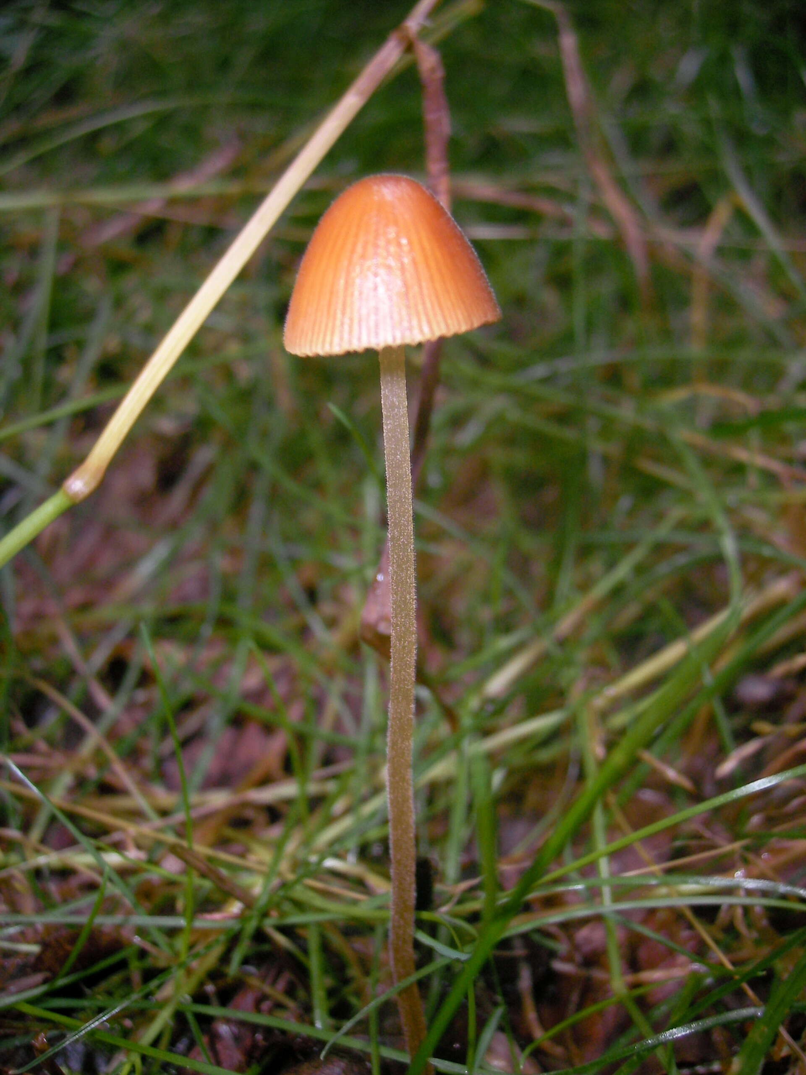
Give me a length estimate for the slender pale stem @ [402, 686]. 0.069 metres.
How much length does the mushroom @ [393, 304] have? 0.079 metres.
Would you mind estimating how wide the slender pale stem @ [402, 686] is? 0.002 metres.
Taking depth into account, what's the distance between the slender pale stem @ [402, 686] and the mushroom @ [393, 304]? 0.036 metres.
